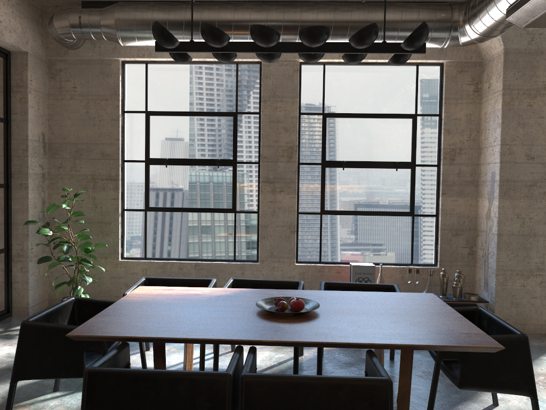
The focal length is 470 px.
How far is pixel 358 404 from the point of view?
2.13 m

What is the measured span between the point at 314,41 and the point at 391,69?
327 centimetres

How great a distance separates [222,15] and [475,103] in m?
3.20

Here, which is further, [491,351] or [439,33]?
[439,33]

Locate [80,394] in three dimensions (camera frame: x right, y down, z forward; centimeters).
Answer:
(-146, 144, 358)

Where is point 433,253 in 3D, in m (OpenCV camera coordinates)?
(2.02, 0.61, 5.95)

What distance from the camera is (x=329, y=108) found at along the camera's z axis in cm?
593

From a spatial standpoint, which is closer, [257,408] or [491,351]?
[257,408]

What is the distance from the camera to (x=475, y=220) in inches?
230

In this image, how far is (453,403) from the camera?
354 cm

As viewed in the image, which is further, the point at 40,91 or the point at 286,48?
the point at 40,91

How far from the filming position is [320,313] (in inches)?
125

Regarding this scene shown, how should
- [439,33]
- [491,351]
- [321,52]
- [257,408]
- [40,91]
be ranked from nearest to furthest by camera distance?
[257,408] < [491,351] < [321,52] < [439,33] < [40,91]

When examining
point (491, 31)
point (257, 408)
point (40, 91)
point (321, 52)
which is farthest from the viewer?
point (40, 91)

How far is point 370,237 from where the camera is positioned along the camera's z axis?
5.97 m

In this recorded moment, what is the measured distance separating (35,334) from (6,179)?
10.7 feet

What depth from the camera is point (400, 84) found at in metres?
5.88

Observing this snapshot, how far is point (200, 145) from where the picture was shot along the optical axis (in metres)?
6.01

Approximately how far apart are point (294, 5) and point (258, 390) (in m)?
4.27

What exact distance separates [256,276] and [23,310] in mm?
2811

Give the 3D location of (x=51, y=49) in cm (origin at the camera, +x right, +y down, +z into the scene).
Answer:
(-276, -194, 590)

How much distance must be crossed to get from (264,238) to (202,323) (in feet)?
10.1

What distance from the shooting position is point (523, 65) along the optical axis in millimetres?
5191
